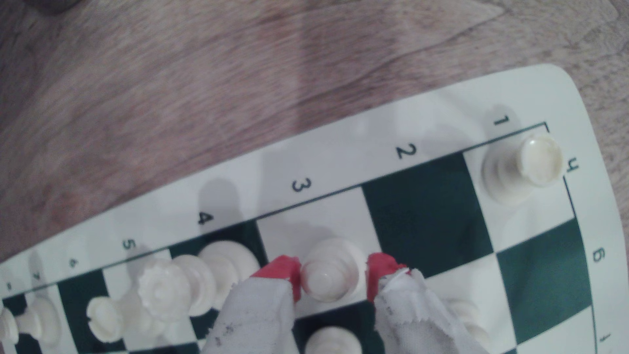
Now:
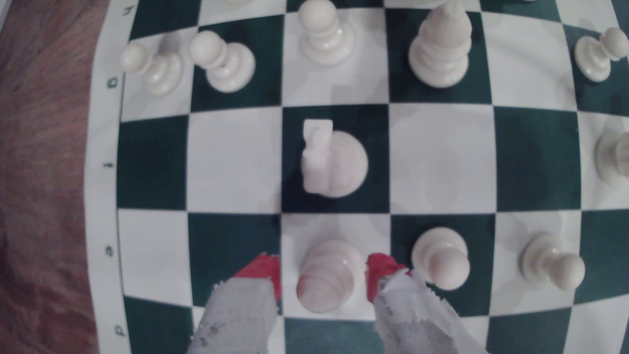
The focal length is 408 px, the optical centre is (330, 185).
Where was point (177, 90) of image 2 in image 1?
out of view
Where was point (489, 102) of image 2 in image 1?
out of view
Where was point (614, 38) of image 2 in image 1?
out of view
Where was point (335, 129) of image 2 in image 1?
out of view
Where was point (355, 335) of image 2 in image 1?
out of view
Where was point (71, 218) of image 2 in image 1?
out of view
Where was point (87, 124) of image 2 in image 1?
out of view
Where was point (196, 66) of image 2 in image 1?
out of view
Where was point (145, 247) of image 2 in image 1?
out of view
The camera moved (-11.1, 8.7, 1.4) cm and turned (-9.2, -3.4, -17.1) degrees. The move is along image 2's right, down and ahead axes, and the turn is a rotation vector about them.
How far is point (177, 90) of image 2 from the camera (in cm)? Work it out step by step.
In image 1: out of view, so can't triangulate
Depth ≈ 14.7 cm
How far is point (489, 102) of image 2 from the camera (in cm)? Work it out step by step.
In image 1: out of view, so can't triangulate
Depth ≈ 13.0 cm
